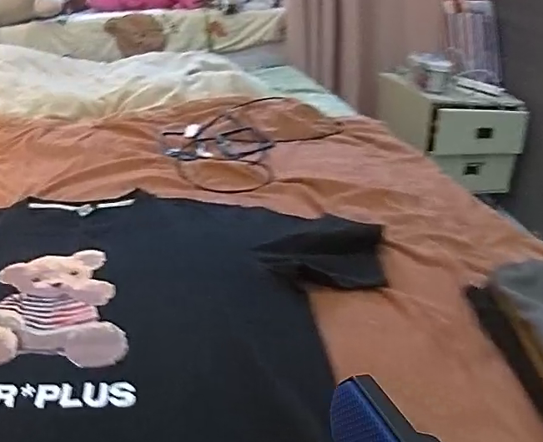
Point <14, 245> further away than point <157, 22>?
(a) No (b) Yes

a

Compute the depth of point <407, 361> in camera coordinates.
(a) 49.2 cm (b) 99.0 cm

a

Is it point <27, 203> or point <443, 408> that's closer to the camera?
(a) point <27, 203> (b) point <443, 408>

b

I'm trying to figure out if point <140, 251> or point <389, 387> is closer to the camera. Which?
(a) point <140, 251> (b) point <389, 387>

b

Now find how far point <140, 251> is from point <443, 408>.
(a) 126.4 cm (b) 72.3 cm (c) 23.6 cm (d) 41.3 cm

d

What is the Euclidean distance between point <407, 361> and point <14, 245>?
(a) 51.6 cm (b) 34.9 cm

a

